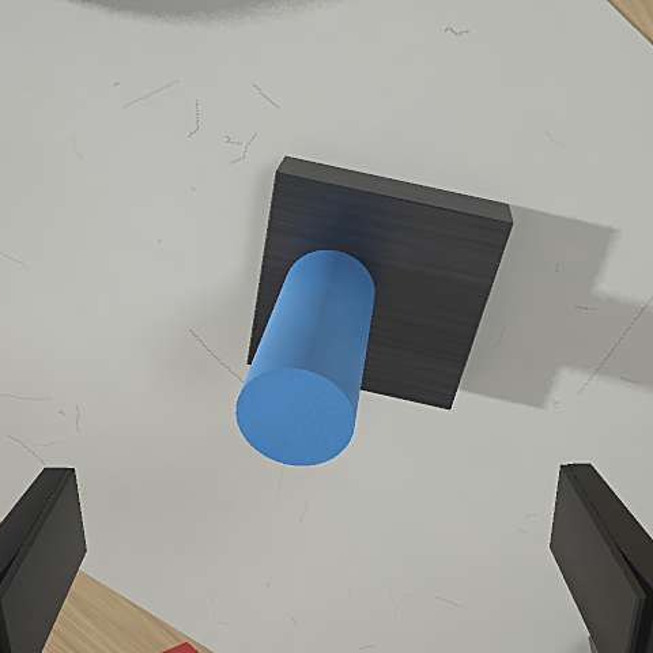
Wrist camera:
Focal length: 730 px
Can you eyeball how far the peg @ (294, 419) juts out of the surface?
6 centimeters
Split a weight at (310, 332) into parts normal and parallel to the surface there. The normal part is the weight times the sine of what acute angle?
0 degrees
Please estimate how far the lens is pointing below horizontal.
60 degrees
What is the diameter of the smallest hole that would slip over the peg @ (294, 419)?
3 centimeters
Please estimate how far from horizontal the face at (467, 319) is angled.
0 degrees
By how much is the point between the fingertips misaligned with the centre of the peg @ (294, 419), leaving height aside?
1 centimeter
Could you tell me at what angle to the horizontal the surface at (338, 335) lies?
90 degrees
